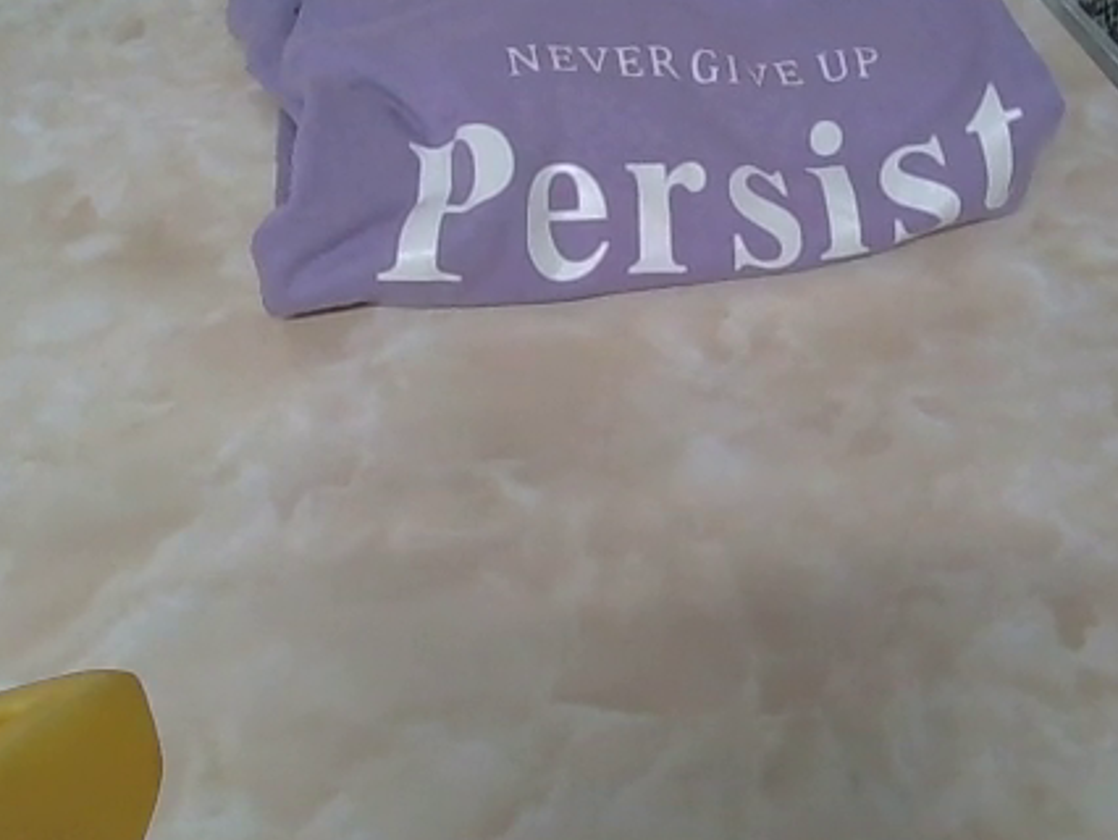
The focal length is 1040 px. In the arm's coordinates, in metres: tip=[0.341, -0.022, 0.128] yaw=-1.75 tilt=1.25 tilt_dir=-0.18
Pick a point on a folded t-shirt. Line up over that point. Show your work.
Folded t-shirt: pixel (636, 129)
Going straight down, the gripper lands: below the image
Gap right in the image ≈ -0.007 m
Gap up in the image ≈ 0.211 m
Image right, in the arm's axes = (cos(yaw), sin(yaw)) = (cos(-1.75), sin(-1.75)) = (-0.178, -0.984)
Image up, in the arm's axes = (-sin(yaw), cos(yaw)) = (0.984, -0.178)
Move = gap right * image right + gap up * image up = -0.007 * (-0.178, -0.984) + 0.211 * (0.984, -0.178) = (0.209, -0.031) m
Target = tip + move = (0.341, -0.022) + (0.209, -0.031) = (0.550, -0.053) m
Length of the move = sqrt(0.209^2 + (-0.031)^2) = 0.211 m
Lined up before the move (within 0.02 m)? 0.211 >= 0.02, so no
